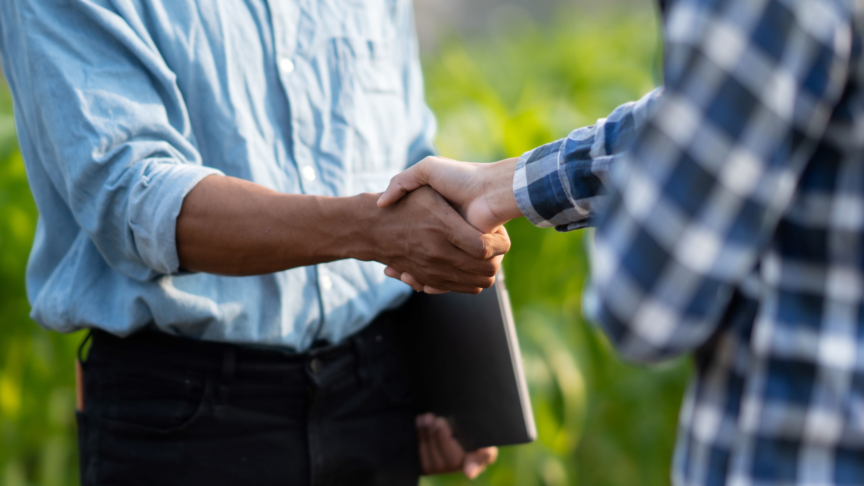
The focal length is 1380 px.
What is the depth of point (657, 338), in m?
1.03
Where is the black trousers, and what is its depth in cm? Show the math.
Location: (249, 466)
Endpoints: (80, 454), (416, 481)
Size in the image = √((416 - 80)² + (481 - 454)²) = 337 px
Real size ≈ 37.1 cm
Depth = focal length · real size / size in the image = 1380 · 37.1 / 337 = 151.9 cm
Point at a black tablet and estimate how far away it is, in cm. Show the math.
Location: (469, 365)
Endpoints: (437, 295), (505, 444)
Size in the image = √((505 - 437)² + (444 - 295)²) = 164 px
Real size ≈ 19.1 cm
Depth = focal length · real size / size in the image = 1380 · 19.1 / 164 = 160.7 cm
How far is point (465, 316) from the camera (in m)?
1.61
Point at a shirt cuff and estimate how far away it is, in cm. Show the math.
Location: (162, 211)
Endpoints: (147, 266), (175, 163)
Size in the image = √((175 - 147)² + (266 - 163)²) = 107 px
Real size ≈ 11.0 cm
Depth = focal length · real size / size in the image = 1380 · 11.0 / 107 = 141.9 cm
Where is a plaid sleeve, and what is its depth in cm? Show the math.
Location: (576, 168)
Endpoints: (525, 216), (661, 89)
Size in the image = √((661 - 525)² + (216 - 89)²) = 186 px
Real size ≈ 18.6 cm
Depth = focal length · real size / size in the image = 1380 · 18.6 / 186 = 138.0 cm
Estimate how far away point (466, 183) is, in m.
1.48
